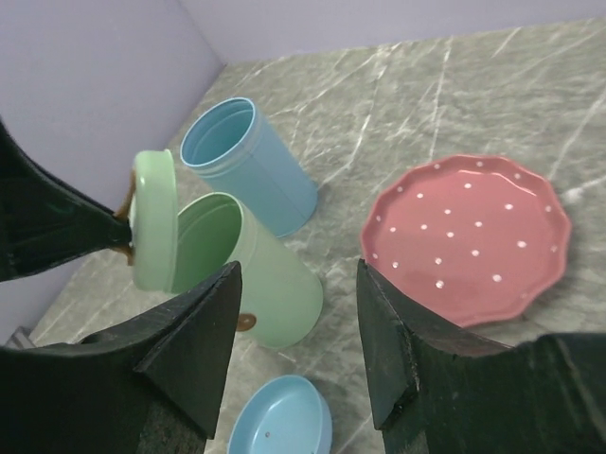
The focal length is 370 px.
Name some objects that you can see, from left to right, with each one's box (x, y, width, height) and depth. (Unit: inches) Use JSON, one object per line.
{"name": "blue plastic cup", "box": [181, 97, 137, 139], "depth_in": 19.0}
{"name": "red polka dot plate", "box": [361, 155, 210, 172], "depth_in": 14.6}

